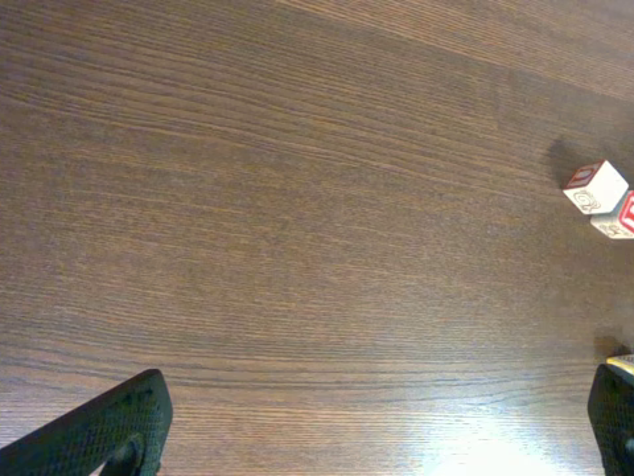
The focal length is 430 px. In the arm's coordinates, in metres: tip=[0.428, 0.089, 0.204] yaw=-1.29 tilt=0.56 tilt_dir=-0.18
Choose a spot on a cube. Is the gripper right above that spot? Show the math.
Cube: pixel (597, 185)
Where the gripper would land: (298, 297)
Gap right in the picture ≈ 0.229 m
Gap up in the picture ≈ 0.086 m
Picture right, in the arm's axes = (cos(yaw), sin(yaw)) = (cos(-1.29), sin(-1.29)) = (0.277, -0.961)
Picture up, in the arm's axes = (-sin(yaw), cos(yaw)) = (0.961, 0.277)
Move = gap right × picture right + gap up × picture up = 0.229 × (0.277, -0.961) + 0.086 × (0.961, 0.277) = (0.146, -0.196) m
Target = tip + move = (0.428, 0.089) + (0.146, -0.196) = (0.574, -0.107) m
Distance to move = √(0.146² + (-0.196)²) = 0.244 m
Lined up (within 0.02 m)? 0.244 ≥ 0.02, so no
